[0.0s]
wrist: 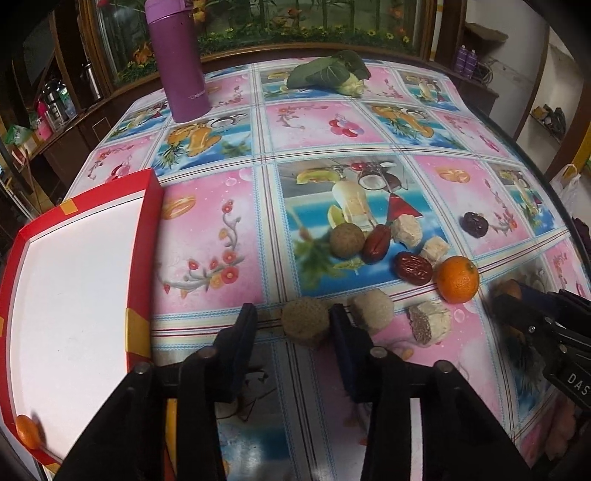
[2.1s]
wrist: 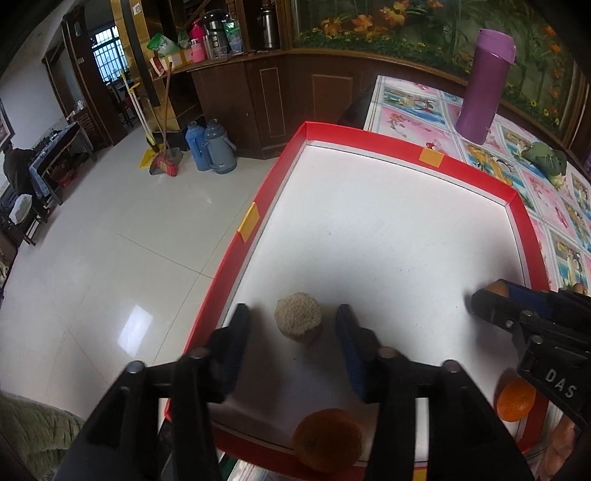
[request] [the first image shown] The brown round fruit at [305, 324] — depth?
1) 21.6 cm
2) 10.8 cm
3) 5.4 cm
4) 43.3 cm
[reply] 2
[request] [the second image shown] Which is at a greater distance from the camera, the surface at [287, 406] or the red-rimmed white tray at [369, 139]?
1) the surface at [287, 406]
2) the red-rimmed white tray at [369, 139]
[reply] 2
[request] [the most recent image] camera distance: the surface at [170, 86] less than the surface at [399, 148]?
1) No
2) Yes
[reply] 1
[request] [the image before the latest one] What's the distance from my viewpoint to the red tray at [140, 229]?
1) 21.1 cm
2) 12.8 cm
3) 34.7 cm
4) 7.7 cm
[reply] 2
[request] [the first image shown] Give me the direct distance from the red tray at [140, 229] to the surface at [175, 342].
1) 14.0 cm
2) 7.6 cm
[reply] 2
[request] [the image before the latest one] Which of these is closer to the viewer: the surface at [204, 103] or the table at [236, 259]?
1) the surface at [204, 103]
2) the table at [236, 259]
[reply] 2
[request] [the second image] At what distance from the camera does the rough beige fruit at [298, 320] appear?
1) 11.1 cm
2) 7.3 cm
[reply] 1
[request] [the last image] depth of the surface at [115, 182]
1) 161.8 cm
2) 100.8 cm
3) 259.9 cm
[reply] 1
